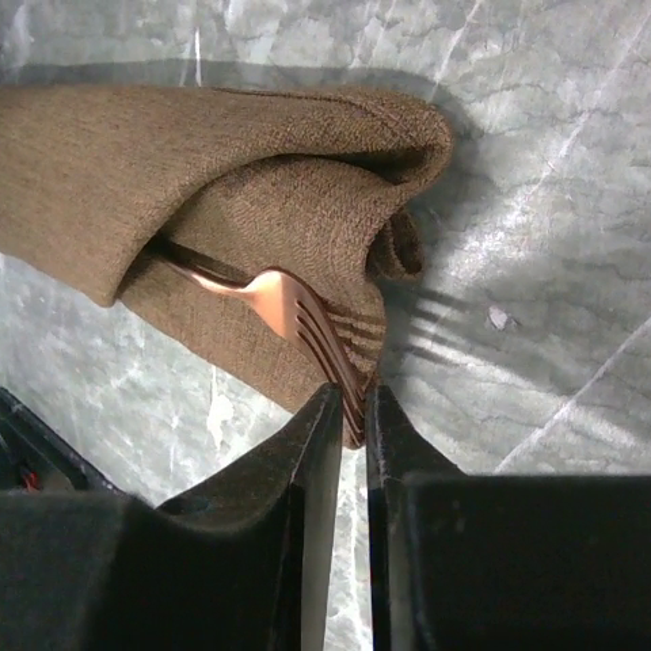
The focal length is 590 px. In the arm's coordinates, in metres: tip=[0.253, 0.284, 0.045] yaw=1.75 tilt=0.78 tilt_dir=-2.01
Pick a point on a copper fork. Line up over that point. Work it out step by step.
Copper fork: at (267, 290)
Where the gripper would land: (428, 349)
Gap right in the picture ≈ -0.039 m
Gap up in the picture ≈ 0.017 m
Picture right, in the arm's axes = (cos(yaw), sin(yaw)) = (cos(1.75), sin(1.75)) = (-0.178, 0.984)
Picture up, in the arm's axes = (-sin(yaw), cos(yaw)) = (-0.984, -0.178)
Move = gap right * picture right + gap up * picture up = -0.039 * (-0.178, 0.984) + 0.017 * (-0.984, -0.178) = (-0.010, -0.041) m
Goal = tip + move = (0.253, 0.284) + (-0.010, -0.041) = (0.243, 0.243) m
Length of the move = sqrt((-0.010)^2 + (-0.041)^2) = 0.042 m
Lined up before moving (within 0.02 m)? 0.042 >= 0.02, so no
